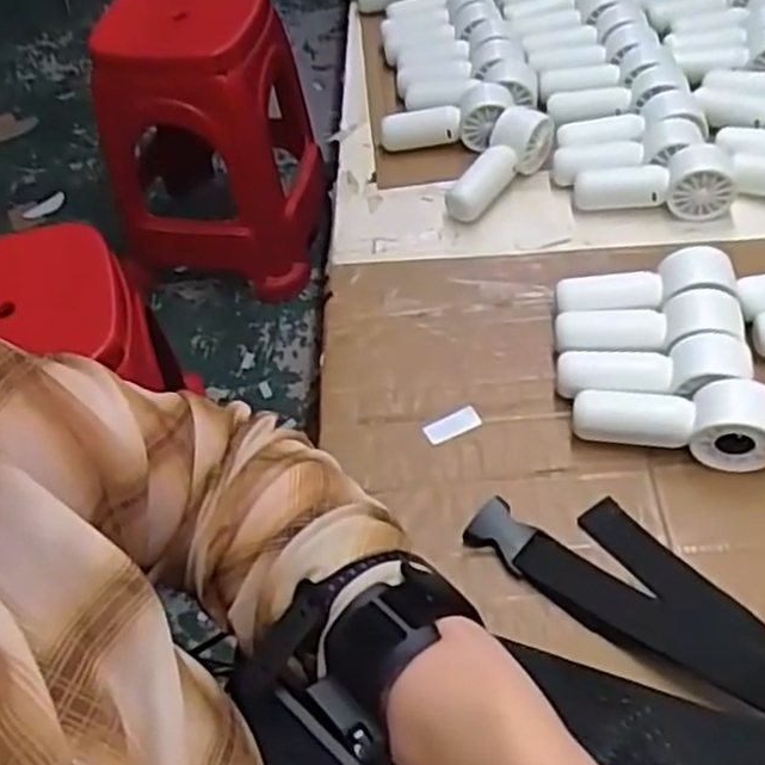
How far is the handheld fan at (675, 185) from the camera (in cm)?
62.6
